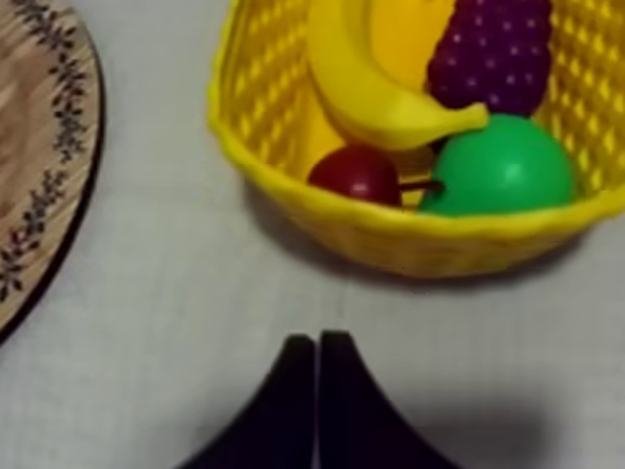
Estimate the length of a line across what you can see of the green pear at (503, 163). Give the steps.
True size: about 6.5 cm
Edge pixels: (434, 168), (570, 159)
Size in the image = sqrt((570 - 434)^2 + (168 - 159)^2) = 136 px
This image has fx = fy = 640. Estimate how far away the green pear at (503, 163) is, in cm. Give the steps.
Distance = focal length * true size / size in the image = 640 * 6.5 / 136 = 30.6 cm
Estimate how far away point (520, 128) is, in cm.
28.5
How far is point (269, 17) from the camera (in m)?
0.29
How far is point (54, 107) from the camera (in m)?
0.34
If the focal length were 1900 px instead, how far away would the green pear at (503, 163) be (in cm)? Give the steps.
Distance = focal length * true size / size in the image = 1900 * 6.5 / 136 = 90.8 cm
